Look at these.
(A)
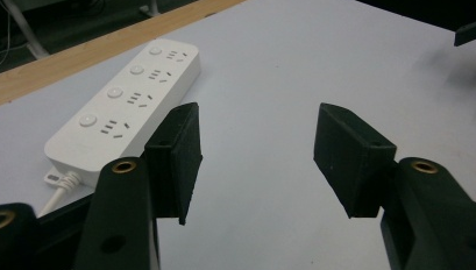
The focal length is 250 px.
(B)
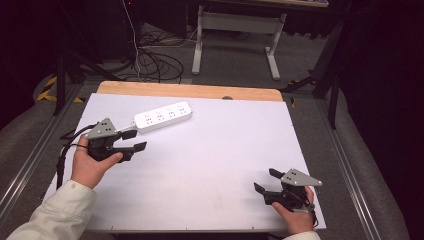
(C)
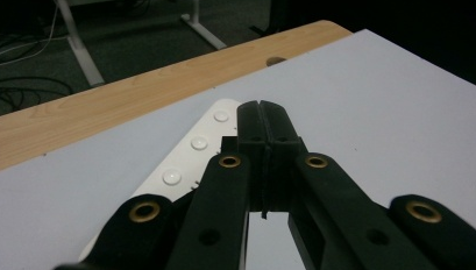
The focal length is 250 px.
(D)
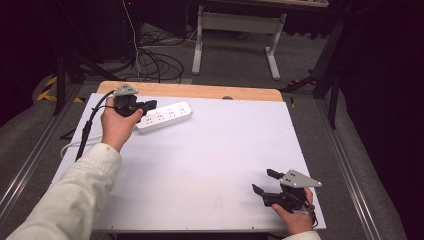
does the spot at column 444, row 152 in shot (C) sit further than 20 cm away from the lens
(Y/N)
Y.

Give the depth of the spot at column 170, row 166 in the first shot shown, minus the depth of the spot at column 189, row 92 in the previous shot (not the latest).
-28.0 cm.

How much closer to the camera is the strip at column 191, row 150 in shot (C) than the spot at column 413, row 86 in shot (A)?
11.7 cm.

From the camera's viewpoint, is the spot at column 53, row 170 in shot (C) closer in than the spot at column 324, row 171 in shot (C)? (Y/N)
N.

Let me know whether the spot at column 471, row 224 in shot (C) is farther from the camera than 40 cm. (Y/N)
N.

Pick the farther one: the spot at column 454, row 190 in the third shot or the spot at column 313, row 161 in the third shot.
The spot at column 454, row 190 in the third shot.

